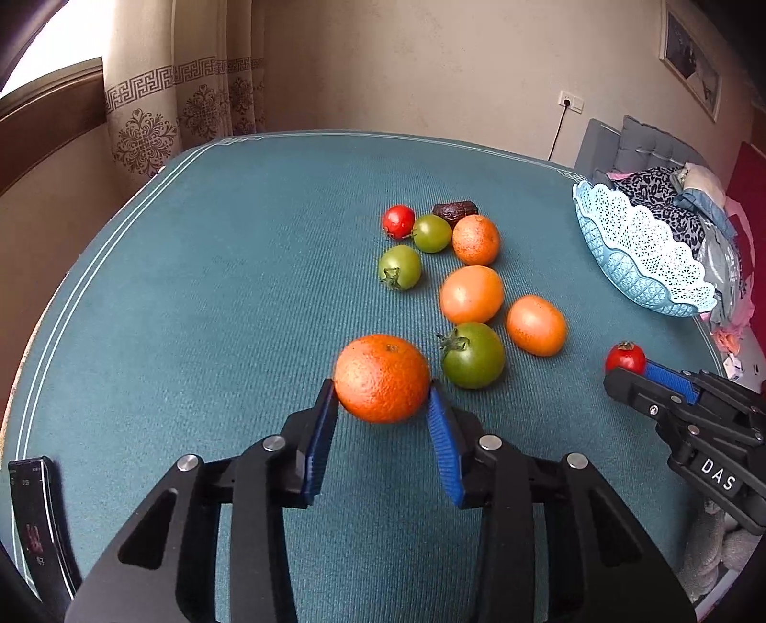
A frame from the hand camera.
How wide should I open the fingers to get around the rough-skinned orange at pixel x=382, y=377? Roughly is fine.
I'd put it at 4cm.

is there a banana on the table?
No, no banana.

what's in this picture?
A black gripper with blue pads is around an orange fruit over a teal ribbed surface, with more small fruits, a lacy basket and a second gripper nearby.

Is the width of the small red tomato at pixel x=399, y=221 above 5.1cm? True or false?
False

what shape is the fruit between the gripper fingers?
It's round, slightly flattened.

